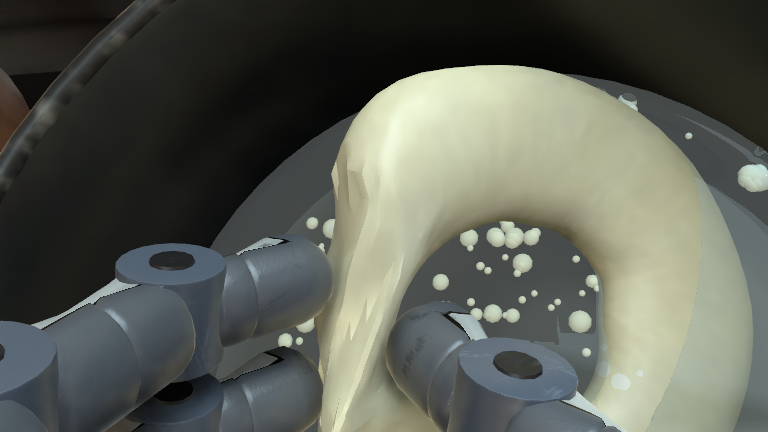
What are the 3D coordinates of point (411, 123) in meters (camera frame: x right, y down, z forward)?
(0.005, -0.016, 0.120)

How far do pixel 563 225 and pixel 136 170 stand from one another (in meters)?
0.096

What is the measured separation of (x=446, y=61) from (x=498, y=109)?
4.6 centimetres

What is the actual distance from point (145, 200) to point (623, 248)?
0.354ft

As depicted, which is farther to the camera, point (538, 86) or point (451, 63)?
point (451, 63)

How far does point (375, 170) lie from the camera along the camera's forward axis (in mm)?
116

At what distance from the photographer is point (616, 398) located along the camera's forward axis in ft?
0.448

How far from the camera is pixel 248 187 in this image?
17.9 cm

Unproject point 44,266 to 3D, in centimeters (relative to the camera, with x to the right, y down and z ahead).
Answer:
(-7.1, 1.1, 14.1)

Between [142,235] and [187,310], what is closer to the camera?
[187,310]

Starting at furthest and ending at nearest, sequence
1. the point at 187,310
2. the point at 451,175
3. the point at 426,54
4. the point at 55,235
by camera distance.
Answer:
the point at 426,54 > the point at 55,235 > the point at 451,175 > the point at 187,310

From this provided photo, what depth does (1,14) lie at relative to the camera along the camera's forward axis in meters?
0.300

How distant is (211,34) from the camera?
0.149 m

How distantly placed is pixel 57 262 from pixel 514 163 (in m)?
0.098

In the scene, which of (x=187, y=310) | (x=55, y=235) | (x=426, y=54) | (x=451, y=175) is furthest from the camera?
(x=426, y=54)

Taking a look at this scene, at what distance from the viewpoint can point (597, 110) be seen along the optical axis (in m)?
0.143

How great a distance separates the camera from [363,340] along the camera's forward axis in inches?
4.44

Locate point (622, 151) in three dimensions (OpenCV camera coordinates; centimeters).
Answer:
(5.0, -1.4, 14.3)

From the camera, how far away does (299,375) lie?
121 millimetres

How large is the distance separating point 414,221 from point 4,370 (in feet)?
0.219

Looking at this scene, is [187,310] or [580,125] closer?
[187,310]

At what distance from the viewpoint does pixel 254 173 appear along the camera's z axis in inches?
7.02

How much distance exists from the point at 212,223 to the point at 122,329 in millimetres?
92
